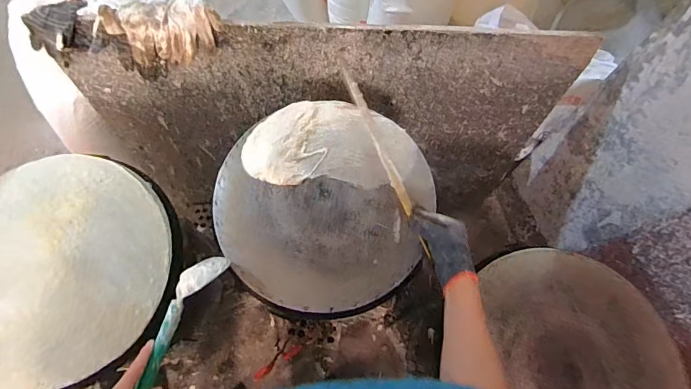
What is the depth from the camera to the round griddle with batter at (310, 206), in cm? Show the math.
Opposite edges: (211, 206), (436, 206)
Real size parallel to the image plane ≈ 39.0 cm
Apparent size = 436 − 211 = 225 px
Focal length ≈ 410 px
Depth = focal length × real size ÷ apparent size = 410 × 39.0 ÷ 225 = 71.1 cm
